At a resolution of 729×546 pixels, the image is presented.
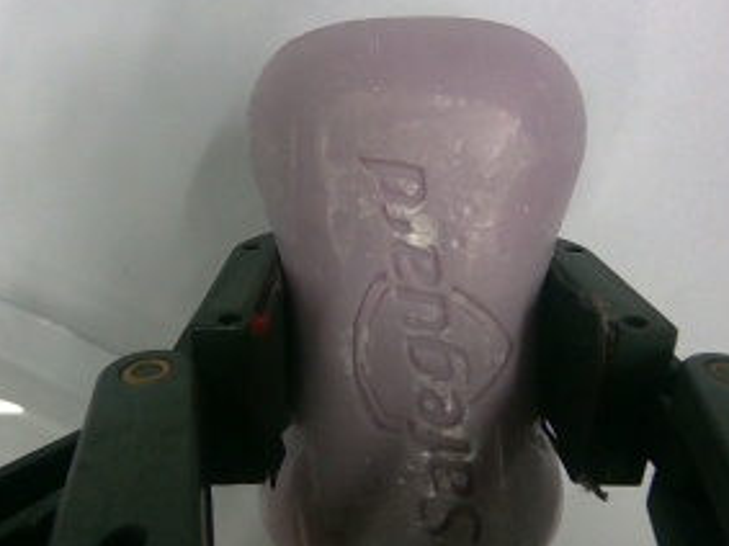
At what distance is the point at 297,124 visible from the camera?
79 millimetres

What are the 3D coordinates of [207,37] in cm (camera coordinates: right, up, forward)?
(-3.3, 5.0, 11.6)

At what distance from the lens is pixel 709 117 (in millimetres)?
118

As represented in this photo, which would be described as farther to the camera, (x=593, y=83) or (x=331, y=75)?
(x=593, y=83)

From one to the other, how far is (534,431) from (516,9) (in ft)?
0.275

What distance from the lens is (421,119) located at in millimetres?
77

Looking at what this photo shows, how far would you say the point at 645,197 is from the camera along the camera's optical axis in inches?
4.79

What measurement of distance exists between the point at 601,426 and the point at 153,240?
0.097 m

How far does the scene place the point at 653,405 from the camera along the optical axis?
74 mm

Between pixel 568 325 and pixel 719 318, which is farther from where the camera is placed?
pixel 719 318

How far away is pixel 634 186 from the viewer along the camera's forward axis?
0.121 meters

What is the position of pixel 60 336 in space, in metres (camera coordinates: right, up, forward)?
(-0.071, -0.015, 0.129)

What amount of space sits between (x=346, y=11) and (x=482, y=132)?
0.182 ft

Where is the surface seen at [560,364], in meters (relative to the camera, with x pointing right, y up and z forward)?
(0.029, -0.013, 0.083)

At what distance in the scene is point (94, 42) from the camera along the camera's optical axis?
0.381 feet

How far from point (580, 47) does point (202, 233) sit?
9.0 centimetres

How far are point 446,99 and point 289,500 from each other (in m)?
0.065

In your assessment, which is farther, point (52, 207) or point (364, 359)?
point (52, 207)

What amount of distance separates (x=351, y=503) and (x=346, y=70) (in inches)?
2.45

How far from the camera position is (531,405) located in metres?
0.086

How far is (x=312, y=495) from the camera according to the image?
0.085 metres
